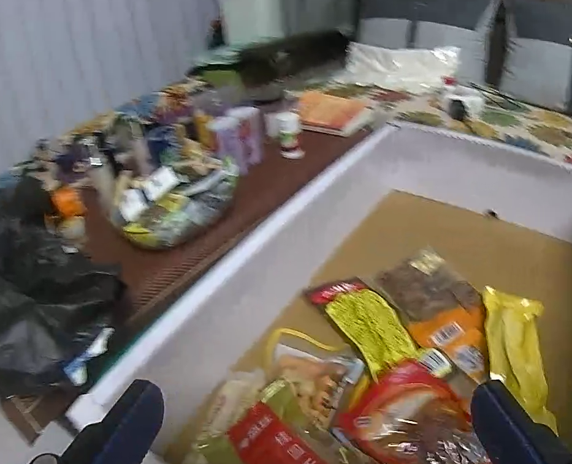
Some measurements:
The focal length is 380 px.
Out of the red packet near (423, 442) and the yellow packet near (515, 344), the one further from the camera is the yellow packet.
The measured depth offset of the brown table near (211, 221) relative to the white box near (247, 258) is 34 centimetres.
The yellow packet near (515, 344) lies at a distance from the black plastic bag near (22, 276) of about 59 centimetres.
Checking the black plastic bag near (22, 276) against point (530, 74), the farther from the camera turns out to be point (530, 74).
